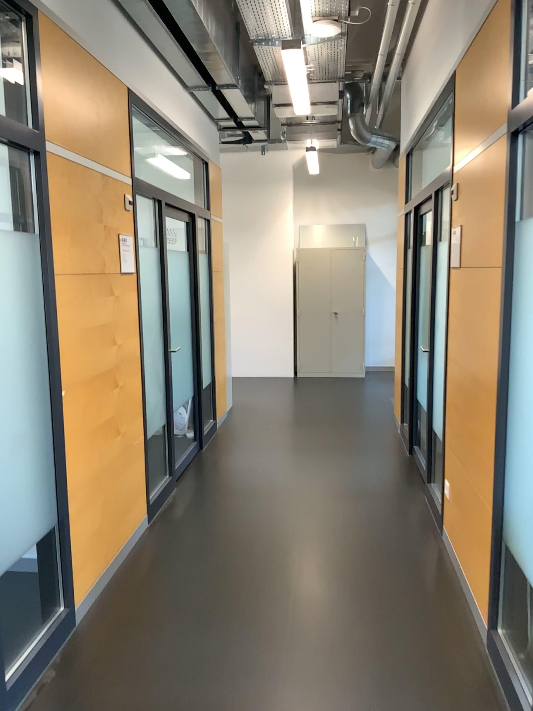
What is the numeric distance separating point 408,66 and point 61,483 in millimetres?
4020

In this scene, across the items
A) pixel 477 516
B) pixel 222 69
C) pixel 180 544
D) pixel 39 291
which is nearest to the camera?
pixel 39 291

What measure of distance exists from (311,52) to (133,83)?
155 centimetres

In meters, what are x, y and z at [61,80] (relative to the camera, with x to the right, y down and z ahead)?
(-0.88, -1.14, 2.53)

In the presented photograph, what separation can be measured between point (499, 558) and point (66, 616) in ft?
6.11

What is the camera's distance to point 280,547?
3.36 m

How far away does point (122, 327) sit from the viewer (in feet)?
10.7

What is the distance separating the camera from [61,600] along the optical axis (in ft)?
8.46

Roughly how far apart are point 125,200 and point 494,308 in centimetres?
204

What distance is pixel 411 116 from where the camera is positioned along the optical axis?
4.69 meters

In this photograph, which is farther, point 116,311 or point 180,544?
point 180,544

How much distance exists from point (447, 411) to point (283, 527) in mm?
1219

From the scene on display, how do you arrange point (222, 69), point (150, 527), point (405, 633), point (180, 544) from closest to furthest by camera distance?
1. point (405, 633)
2. point (180, 544)
3. point (150, 527)
4. point (222, 69)

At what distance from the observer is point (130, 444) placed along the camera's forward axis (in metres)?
3.36

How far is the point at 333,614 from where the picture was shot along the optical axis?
2.70 meters

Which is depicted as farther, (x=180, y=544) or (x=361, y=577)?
(x=180, y=544)

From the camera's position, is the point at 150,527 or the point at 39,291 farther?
the point at 150,527

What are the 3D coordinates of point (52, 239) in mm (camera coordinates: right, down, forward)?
(-873, -447, 2424)

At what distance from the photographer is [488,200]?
2377 mm

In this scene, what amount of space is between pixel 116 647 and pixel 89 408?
105 cm

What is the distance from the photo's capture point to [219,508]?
3.92 meters

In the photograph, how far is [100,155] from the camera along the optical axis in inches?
117

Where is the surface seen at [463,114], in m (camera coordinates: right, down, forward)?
(0.96, -1.13, 2.86)
